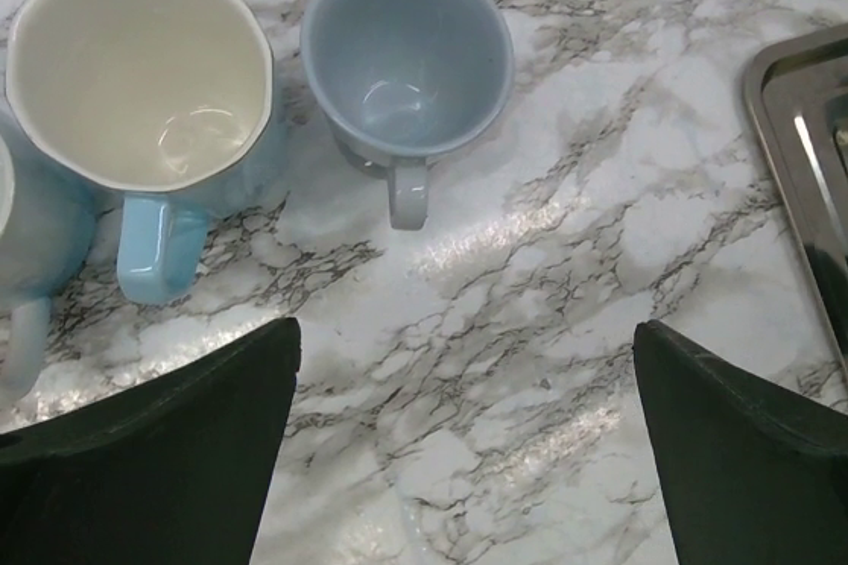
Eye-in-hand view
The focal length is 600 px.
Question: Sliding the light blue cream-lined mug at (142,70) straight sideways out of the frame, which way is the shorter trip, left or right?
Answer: left

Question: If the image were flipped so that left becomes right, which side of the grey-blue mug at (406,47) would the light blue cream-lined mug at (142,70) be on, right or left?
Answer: right

